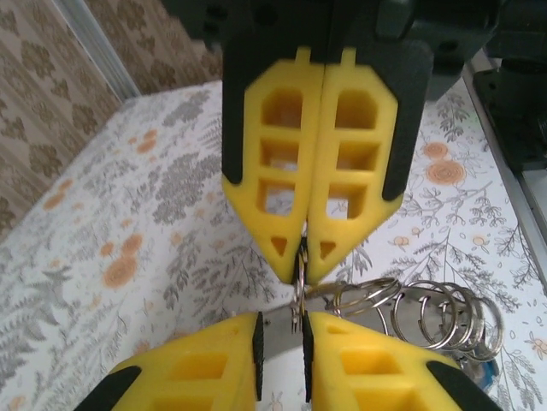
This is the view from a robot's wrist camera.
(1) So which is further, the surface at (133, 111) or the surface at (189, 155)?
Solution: The surface at (133, 111)
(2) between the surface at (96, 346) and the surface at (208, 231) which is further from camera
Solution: The surface at (208, 231)
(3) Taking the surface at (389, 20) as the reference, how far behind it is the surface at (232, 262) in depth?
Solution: 11.4 in
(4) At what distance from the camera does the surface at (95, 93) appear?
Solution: 30.3 in
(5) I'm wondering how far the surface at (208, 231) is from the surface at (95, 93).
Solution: 22.6 in
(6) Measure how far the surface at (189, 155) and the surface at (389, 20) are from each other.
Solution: 19.7 in
